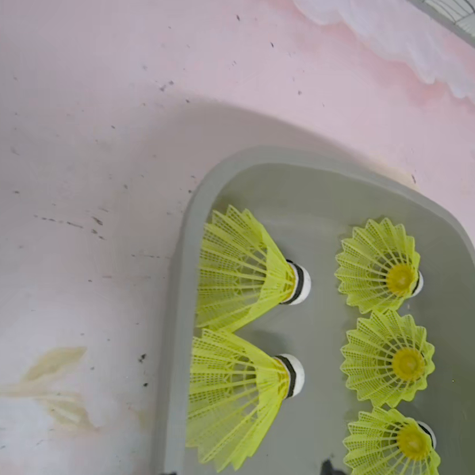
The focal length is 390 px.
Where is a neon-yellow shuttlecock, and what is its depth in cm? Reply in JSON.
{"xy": [241, 380], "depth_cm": 19.4}
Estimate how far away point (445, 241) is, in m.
0.297
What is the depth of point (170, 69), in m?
0.245
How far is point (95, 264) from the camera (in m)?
0.206
